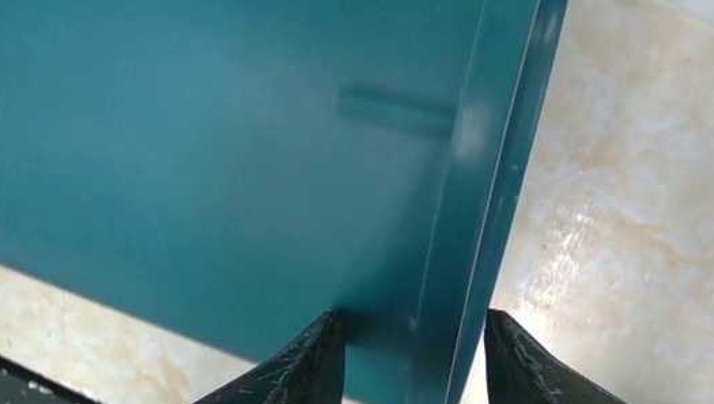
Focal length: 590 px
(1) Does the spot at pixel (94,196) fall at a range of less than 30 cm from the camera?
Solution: Yep
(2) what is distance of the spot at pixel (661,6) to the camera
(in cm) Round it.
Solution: 32 cm
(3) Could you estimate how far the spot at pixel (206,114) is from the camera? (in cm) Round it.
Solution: 14 cm
